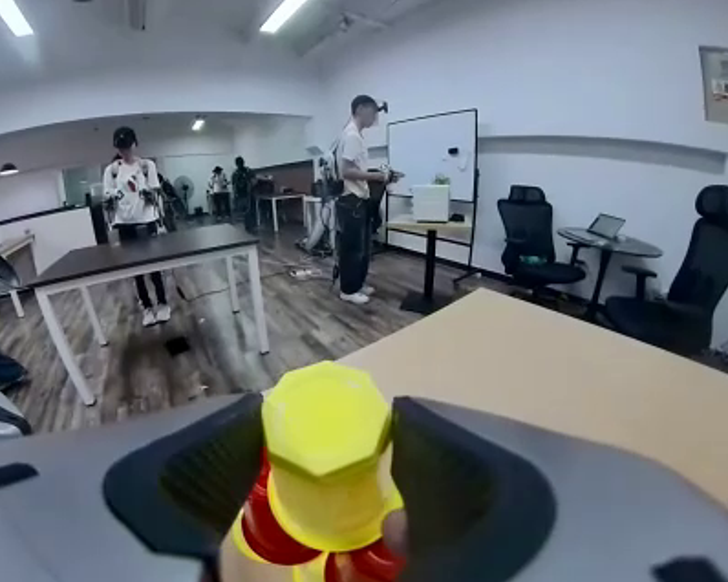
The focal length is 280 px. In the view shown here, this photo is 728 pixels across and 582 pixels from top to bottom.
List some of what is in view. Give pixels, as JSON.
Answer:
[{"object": "upside-down yellow cup", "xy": [322, 478]}]

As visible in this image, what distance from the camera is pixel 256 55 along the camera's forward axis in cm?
318.5

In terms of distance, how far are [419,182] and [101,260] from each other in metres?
3.021

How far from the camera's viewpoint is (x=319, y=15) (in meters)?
2.629

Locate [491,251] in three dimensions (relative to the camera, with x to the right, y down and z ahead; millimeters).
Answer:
(1355, -398, 2828)

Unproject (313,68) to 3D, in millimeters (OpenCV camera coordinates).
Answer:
(-771, -3814, 3825)

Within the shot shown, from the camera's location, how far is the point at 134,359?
1.480 metres

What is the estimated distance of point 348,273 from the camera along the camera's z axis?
7.841 ft

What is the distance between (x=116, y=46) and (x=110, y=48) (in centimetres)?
7.9

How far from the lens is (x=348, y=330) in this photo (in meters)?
2.021

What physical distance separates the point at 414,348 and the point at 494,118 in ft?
9.098

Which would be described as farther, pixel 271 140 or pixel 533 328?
pixel 271 140

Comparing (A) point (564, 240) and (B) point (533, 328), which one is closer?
(B) point (533, 328)

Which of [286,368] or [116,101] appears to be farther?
[116,101]

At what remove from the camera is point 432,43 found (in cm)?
241.5

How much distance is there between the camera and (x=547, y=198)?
7.384ft

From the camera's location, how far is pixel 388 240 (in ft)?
12.830

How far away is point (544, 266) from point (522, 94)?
5.145 feet
